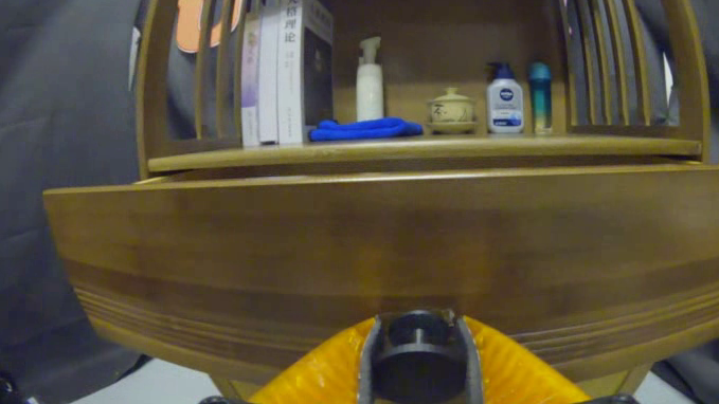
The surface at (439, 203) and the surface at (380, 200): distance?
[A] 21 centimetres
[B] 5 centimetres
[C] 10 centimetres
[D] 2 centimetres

[D]

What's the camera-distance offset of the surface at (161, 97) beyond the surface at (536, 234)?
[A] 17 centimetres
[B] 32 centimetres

[A]

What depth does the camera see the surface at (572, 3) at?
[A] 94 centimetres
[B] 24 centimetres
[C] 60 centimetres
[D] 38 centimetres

[D]

